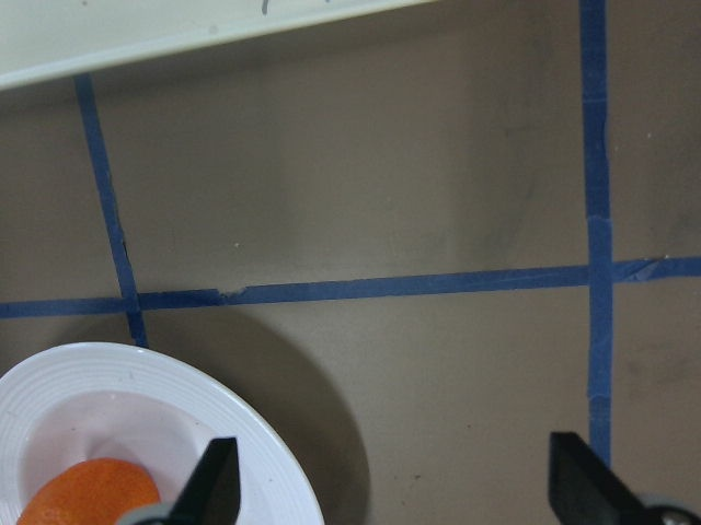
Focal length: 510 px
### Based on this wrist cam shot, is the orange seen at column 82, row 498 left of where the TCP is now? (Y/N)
Y

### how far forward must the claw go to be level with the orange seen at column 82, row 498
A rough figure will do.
around 4 inches

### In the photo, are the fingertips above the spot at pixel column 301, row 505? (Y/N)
Y

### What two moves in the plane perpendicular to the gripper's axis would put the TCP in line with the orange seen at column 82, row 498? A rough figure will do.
6 inches to the left; 3 inches down

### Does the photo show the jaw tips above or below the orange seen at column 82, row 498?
above

